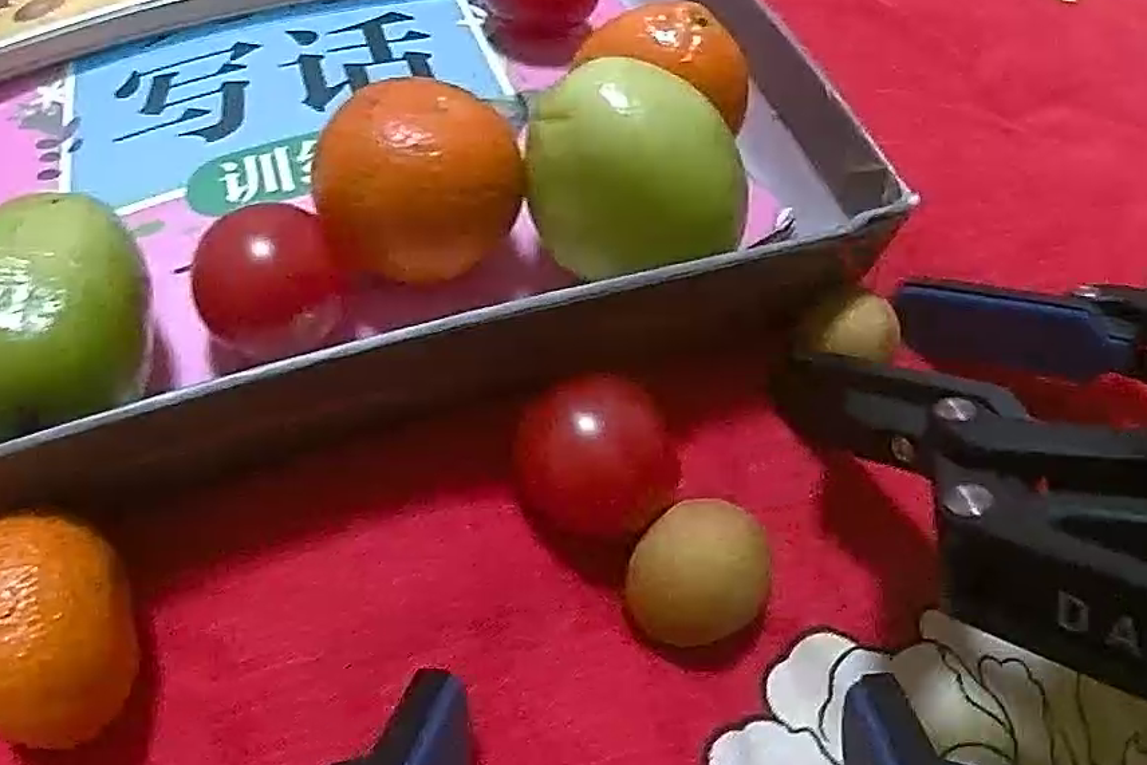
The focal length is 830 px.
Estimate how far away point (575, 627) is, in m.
0.143
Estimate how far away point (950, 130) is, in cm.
23.0
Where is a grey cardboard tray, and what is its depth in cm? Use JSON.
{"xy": [361, 391], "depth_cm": 12.9}
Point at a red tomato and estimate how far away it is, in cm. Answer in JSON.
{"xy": [591, 454], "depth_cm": 13.9}
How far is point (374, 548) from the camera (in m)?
0.139
